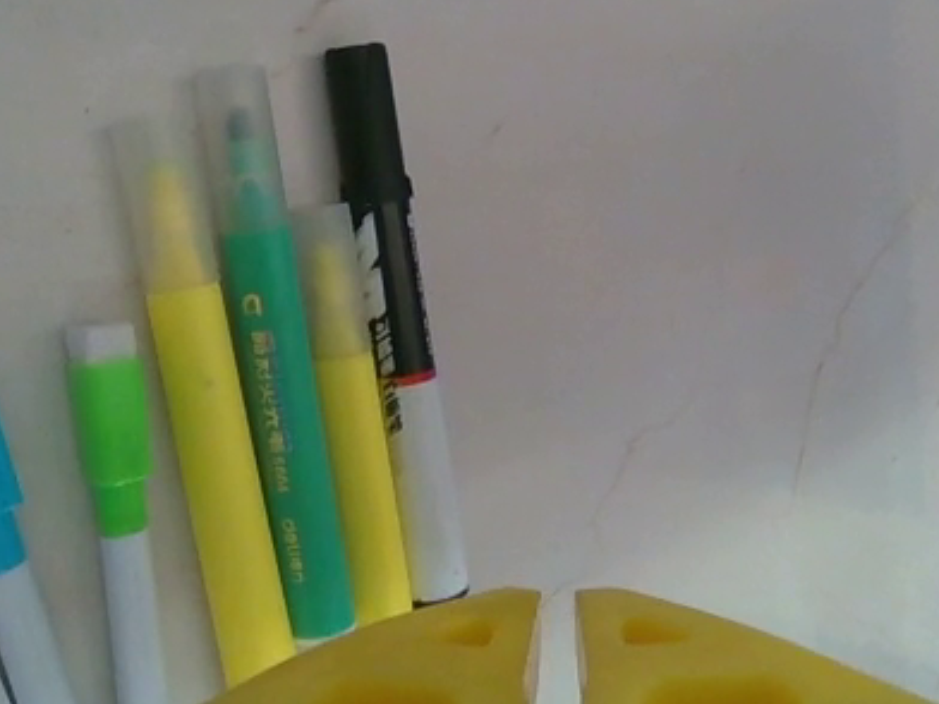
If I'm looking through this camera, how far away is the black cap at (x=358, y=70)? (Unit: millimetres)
222 millimetres.
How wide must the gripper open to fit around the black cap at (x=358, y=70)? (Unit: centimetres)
1.5 centimetres.
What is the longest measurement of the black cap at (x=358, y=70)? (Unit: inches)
1.4 inches.
